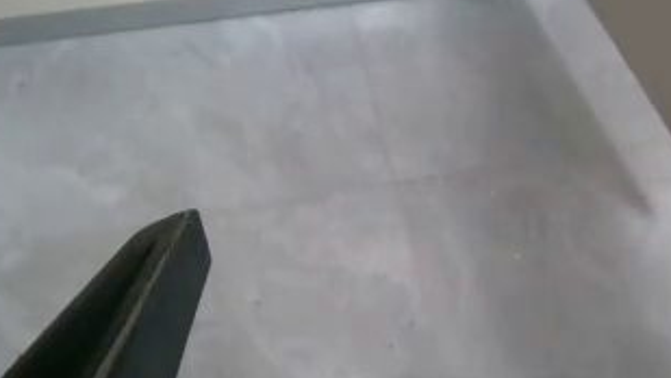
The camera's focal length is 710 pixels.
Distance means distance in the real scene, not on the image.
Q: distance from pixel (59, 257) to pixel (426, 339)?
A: 41.3 centimeters.
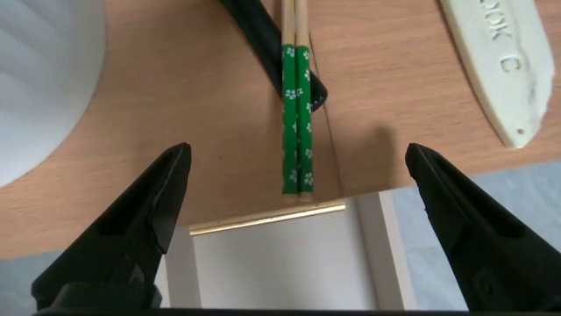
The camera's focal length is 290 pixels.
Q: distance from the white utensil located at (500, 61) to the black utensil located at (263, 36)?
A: 10.8 centimeters.
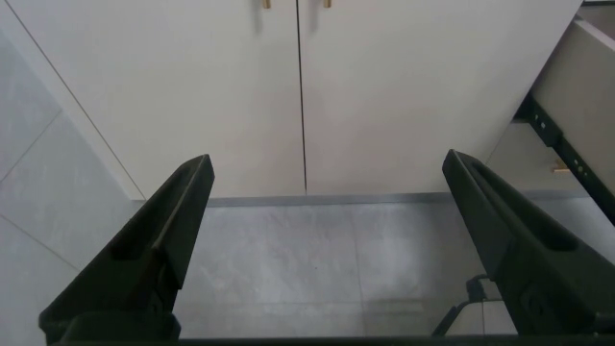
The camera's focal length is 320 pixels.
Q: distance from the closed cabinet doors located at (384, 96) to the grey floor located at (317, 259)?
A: 41.6 centimeters.
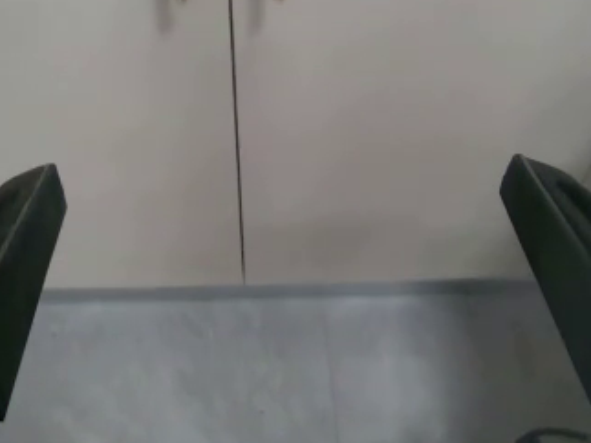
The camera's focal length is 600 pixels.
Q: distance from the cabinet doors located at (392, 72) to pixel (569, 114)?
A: 19.7 centimeters.
